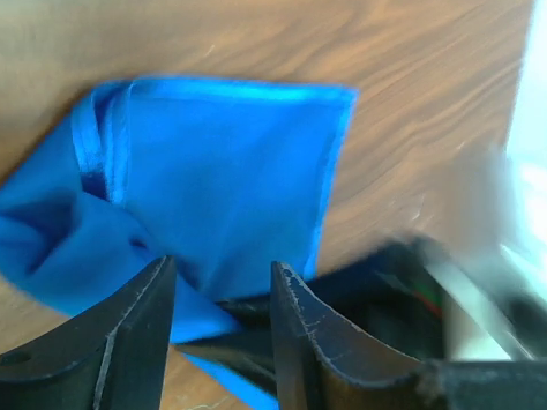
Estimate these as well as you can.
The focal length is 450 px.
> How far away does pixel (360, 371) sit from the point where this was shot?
6.6 cm.
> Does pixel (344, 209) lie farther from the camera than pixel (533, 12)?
No.
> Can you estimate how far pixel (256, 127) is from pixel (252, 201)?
4.3 cm.
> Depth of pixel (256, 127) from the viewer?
24.0 cm.
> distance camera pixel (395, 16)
30.4 cm.
